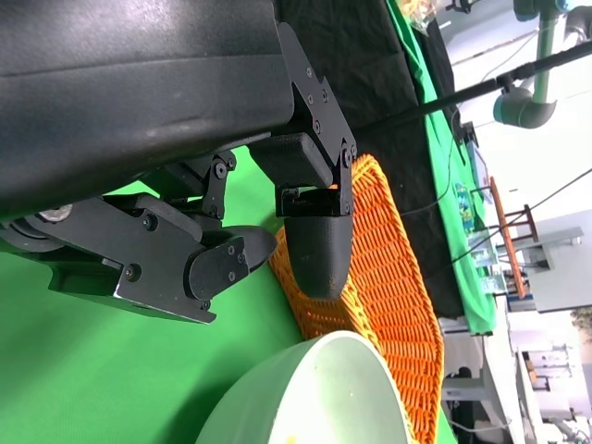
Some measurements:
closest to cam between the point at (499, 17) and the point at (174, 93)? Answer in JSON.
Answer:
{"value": "point at (174, 93)"}
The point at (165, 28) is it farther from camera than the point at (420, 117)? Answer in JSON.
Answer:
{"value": false}
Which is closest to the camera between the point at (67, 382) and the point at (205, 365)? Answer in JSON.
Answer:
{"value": "point at (67, 382)"}
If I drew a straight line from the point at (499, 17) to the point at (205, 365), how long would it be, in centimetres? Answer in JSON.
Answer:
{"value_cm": 157.4}
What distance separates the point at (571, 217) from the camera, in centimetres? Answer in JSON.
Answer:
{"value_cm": 136.2}
